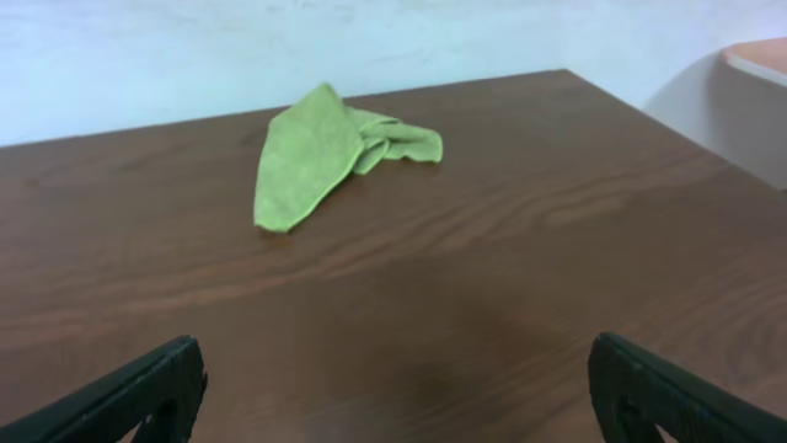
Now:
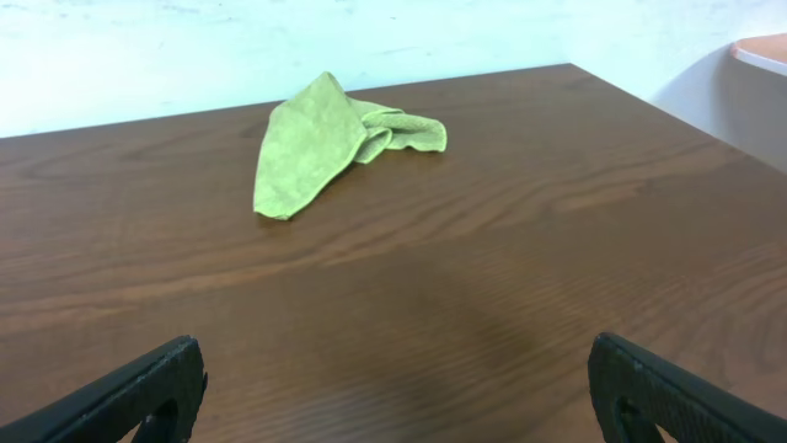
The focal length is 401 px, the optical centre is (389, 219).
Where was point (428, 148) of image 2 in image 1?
[425, 158]
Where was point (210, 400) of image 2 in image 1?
[218, 414]
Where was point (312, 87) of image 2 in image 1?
[311, 98]
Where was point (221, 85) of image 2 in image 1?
[219, 93]
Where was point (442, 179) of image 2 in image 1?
[439, 188]
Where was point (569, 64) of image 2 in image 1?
[565, 70]
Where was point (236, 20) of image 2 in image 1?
[234, 29]
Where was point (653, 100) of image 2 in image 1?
[645, 107]
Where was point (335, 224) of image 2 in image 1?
[335, 235]
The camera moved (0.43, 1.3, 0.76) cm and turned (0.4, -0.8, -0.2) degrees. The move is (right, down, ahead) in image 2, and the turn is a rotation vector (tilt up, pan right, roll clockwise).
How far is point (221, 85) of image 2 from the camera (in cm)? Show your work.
Match in image 1: (219, 93)
Lens distortion: small
Corrected for the turn = (219, 93) rotated by (-0.4, 0.8, 0.2) degrees = (226, 96)
Parallax in y = 96 - 85 = 11 px
Pixels from centre = 96 - 219 = -123 px
Depth = (focal length * move down - pixels from centre * move ahead) / parallax = (401 * 1.3 - (-123) * 0.76) / 11 = (521.3 - (-93.48)) / 11 = 614.78 / 11 = 55.9 cm
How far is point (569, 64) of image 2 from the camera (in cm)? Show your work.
Match in image 1: (565, 70)
Lens distortion: small
Corrected for the turn = (565, 70) rotated by (-0.4, 0.8, 0.2) degrees = (572, 73)
Parallax in y = 73 - 64 = 9 px, too small to triangulate
Depth ≈ 67.9 cm
